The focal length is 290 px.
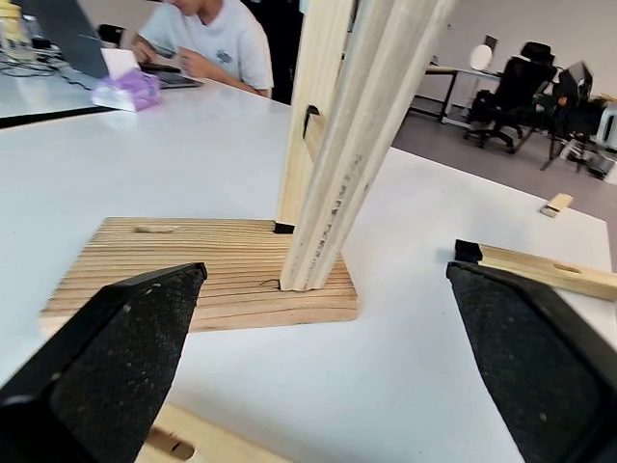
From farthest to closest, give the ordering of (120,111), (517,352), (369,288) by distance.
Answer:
(120,111) → (369,288) → (517,352)

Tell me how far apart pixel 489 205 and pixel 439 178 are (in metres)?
0.107

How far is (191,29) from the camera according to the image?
107.5cm

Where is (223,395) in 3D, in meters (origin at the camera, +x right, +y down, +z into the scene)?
(-0.063, 0.097, 0.194)

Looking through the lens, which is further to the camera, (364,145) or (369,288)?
(369,288)

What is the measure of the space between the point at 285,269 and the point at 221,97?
79.7cm

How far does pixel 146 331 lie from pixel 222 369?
0.520 ft

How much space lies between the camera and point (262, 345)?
0.229m

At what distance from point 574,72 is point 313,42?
438mm

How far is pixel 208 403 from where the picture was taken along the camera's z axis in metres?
0.189

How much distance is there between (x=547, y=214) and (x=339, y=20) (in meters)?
0.483

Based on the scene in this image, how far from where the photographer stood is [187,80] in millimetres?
927

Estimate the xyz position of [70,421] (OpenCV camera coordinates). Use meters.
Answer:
(-0.042, 0.029, 0.049)

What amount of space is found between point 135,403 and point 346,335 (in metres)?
0.199

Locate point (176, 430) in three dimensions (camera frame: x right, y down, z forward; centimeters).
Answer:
(-7.6, 9.7, 15.8)

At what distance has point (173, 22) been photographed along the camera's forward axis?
1.084 metres

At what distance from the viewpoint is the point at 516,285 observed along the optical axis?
0.067 m

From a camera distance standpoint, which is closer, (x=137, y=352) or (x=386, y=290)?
(x=137, y=352)

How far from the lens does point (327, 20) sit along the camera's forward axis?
0.213 meters

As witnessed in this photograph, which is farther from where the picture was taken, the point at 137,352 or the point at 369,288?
the point at 369,288

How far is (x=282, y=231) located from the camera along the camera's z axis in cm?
31.4

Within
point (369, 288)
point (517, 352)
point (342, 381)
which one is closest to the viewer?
point (517, 352)

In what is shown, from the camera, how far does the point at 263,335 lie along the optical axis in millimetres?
237
